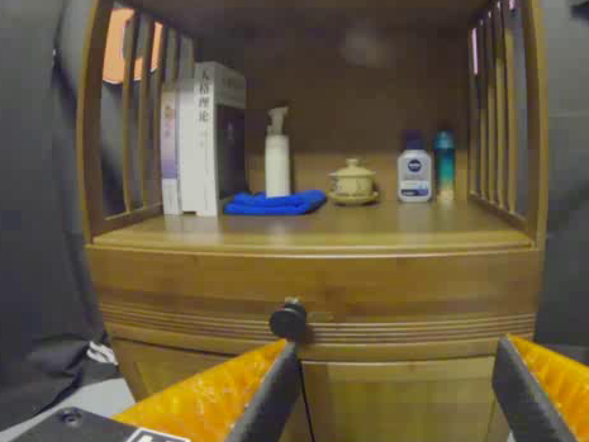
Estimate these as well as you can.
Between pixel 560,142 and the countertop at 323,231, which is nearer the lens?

the countertop at 323,231

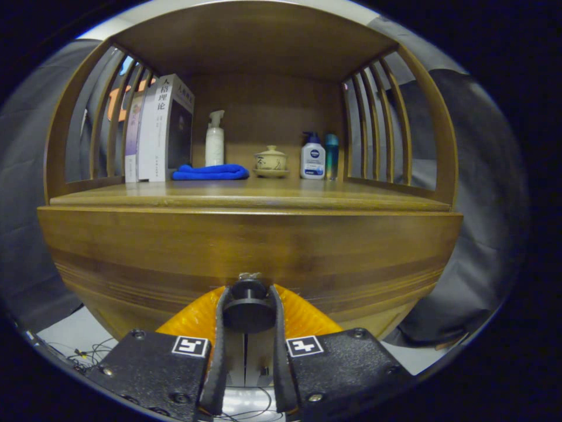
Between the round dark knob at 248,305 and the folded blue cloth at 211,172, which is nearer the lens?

the round dark knob

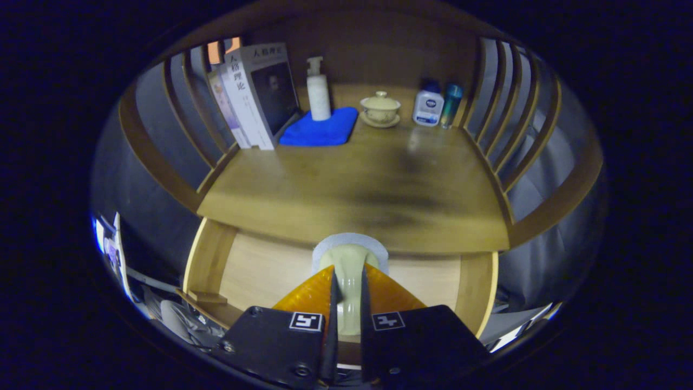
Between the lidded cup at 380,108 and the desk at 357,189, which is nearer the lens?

the desk

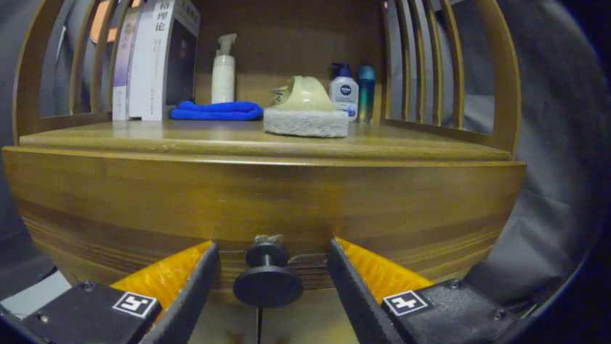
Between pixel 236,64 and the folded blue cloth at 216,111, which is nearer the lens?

the folded blue cloth at 216,111

